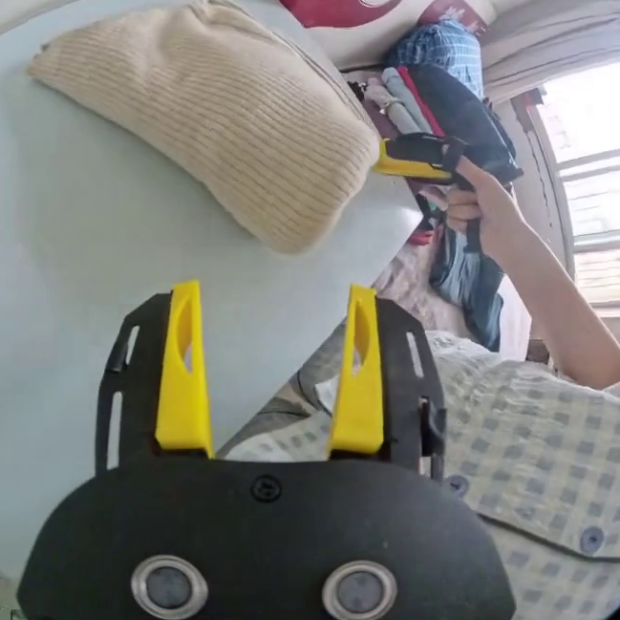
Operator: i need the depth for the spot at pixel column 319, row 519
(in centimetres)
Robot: ~4.6 cm
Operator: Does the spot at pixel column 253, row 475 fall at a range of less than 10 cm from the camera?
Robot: Yes
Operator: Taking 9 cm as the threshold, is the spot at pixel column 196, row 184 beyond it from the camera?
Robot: Yes
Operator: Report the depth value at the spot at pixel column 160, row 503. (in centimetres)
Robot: ~4.3 cm
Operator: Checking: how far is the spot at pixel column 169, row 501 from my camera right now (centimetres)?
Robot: ~4.4 cm
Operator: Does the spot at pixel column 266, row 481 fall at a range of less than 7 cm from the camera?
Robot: Yes
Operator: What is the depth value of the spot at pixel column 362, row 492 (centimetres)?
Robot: ~5.1 cm
